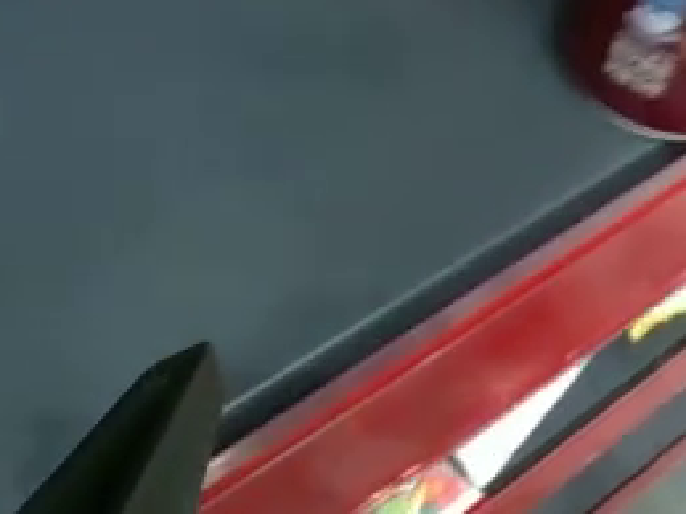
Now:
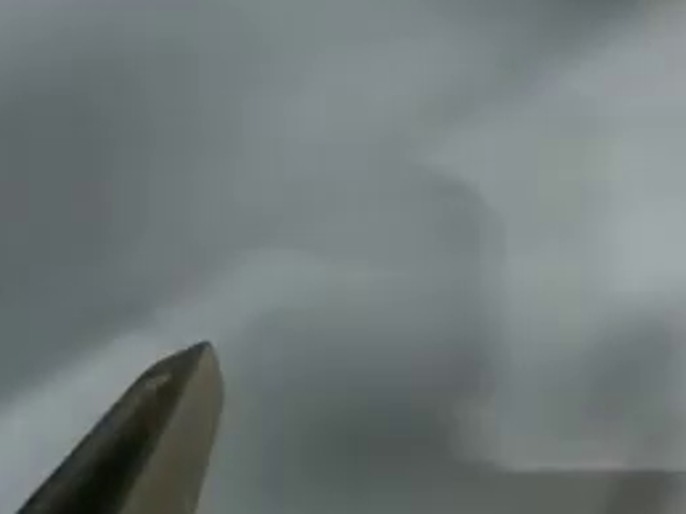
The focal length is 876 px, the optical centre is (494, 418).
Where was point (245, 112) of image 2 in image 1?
out of view
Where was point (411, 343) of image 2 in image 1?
[203, 8]
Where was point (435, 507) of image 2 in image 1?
[216, 105]
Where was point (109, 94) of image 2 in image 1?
out of view
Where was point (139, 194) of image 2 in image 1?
out of view
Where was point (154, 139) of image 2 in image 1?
out of view
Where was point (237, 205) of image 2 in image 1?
out of view
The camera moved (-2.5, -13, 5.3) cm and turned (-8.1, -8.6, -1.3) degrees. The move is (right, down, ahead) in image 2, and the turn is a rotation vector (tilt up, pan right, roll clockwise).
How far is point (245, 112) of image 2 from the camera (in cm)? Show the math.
Same point in image 1: out of view, so can't triangulate
Depth ~ 18.4 cm
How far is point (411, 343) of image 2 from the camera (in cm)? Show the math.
Same point in image 1: (203, 8)
Lens distortion: small
Without the rotation = (203, 8) rotated by (8.1, 8.6, 1.3) degrees = (337, -141)
Parallax in y = -141 - 343 = -484 px
Pixels from centre = -141 - 418 = -559 px
Depth = (focal length * move down - pixels from centre * move ahead) / parallax = (876 * (-13) - (-559) * 5.3) / (-484) = (-11388 - (-2962.7)) / (-484) = -8425.3 / (-484) = 17.4 cm
